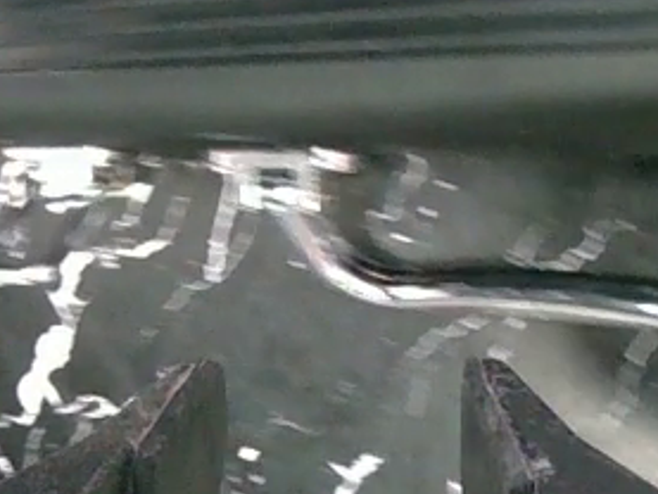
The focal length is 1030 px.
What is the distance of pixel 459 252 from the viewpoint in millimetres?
235

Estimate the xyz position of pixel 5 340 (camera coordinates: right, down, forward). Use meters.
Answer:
(-0.095, 0.028, 0.311)

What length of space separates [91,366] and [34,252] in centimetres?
3.8

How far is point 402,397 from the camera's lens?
0.246m

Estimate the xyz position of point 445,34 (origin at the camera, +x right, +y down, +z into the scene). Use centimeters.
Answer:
(1.9, -3.4, 16.5)

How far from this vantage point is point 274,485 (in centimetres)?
26.6

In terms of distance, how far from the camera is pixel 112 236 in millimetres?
287

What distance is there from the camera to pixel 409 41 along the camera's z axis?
0.168 metres

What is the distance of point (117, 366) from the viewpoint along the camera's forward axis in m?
0.290

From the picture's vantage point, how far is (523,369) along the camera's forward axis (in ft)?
0.753

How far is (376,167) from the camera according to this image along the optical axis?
24.5cm

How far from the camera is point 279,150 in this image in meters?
0.197

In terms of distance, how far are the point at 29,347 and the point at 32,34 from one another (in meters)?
0.123

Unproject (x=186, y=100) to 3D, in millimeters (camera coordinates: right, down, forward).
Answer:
(-26, -27, 191)

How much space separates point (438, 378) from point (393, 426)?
1.7 centimetres
